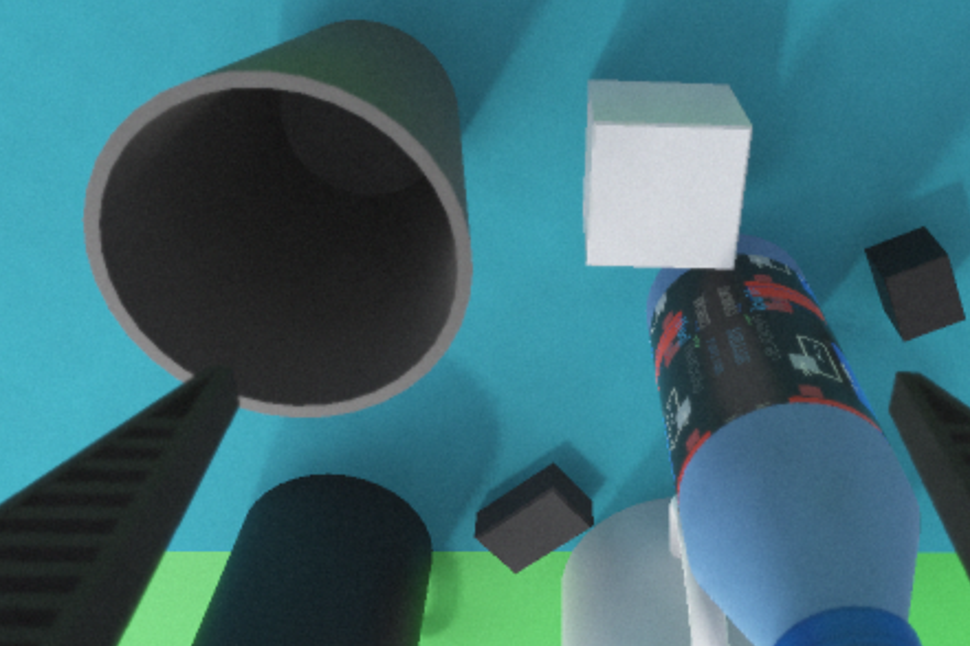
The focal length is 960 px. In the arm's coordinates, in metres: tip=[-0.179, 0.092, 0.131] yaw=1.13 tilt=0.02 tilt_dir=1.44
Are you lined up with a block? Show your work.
Block: at (663, 174)
Going straight down, the gripper lands at: (561, 97)
Gap right in the image ≈ 0.026 m
Gap up in the image ≈ -0.008 m
Image right, in the arm's axes = (cos(yaw), sin(yaw)) = (cos(1.13), sin(1.13)) = (0.427, 0.904)
Image up, in the arm's axes = (-sin(yaw), cos(yaw)) = (-0.904, 0.427)
Move = gap right * image right + gap up * image up = 0.026 * (0.427, 0.904) + (-0.008) * (-0.904, 0.427) = (0.018, 0.020) m
New position = tip + move = (-0.179, 0.092) + (0.018, 0.020) = (-0.161, 0.112) m
Distance to move = sqrt(0.018^2 + 0.020^2) = 0.027 m
Lined up (within 0.02 m)? 0.027 >= 0.02, so no
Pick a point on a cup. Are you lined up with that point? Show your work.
Cup: at (291, 220)
Going straight down, the gripper lands at: (561, 97)
Gap right in the image ≈ -0.073 m
Gap up in the image ≈ -0.026 m
Image right, in the arm's axes = (cos(yaw), sin(yaw)) = (cos(1.13), sin(1.13)) = (0.427, 0.904)
Image up, in the arm's axes = (-sin(yaw), cos(yaw)) = (-0.904, 0.427)
Move = gap right * image right + gap up * image up = -0.073 * (0.427, 0.904) + (-0.026) * (-0.904, 0.427) = (-0.008, -0.077) m
New position = tip + move = (-0.179, 0.092) + (-0.008, -0.077) = (-0.187, 0.015) m
Distance to move = sqrt((-0.008)^2 + (-0.077)^2) = 0.077 m
Lined up (within 0.02 m)? 0.077 >= 0.02, so no
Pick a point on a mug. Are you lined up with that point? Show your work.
Mug: at (311, 605)
Going straight down, the gripper lands at: (561, 97)
Gap right in the image ≈ -0.075 m
Gap up in the image ≈ -0.136 m
Image right, in the arm's axes = (cos(yaw), sin(yaw)) = (cos(1.13), sin(1.13)) = (0.427, 0.904)
Image up, in the arm's axes = (-sin(yaw), cos(yaw)) = (-0.904, 0.427)
Move = gap right * image right + gap up * image up = -0.075 * (0.427, 0.904) + (-0.136) * (-0.904, 0.427) = (0.091, -0.126) m
New position = tip + move = (-0.179, 0.092) + (0.091, -0.126) = (-0.088, -0.034) m
Distance to move = sqrt(0.091^2 + (-0.126)^2) = 0.155 m
Lined up (within 0.02 m)? 0.155 >= 0.02, so no
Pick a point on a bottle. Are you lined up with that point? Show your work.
Bottle: at (790, 493)
Going straight down, the gripper lands at: (561, 97)
Gap right in the image ≈ 0.047 m
Gap up in the image ≈ -0.048 m
Image right, in the arm's axes = (cos(yaw), sin(yaw)) = (cos(1.13), sin(1.13)) = (0.427, 0.904)
Image up, in the arm's axes = (-sin(yaw), cos(yaw)) = (-0.904, 0.427)
Move = gap right * image right + gap up * image up = 0.047 * (0.427, 0.904) + (-0.048) * (-0.904, 0.427) = (0.063, 0.022) m
New position = tip + move = (-0.179, 0.092) + (0.063, 0.022) = (-0.116, 0.114) m
Distance to move = sqrt(0.063^2 + 0.022^2) = 0.067 m
Lined up (within 0.02 m)? 0.067 >= 0.02, so no
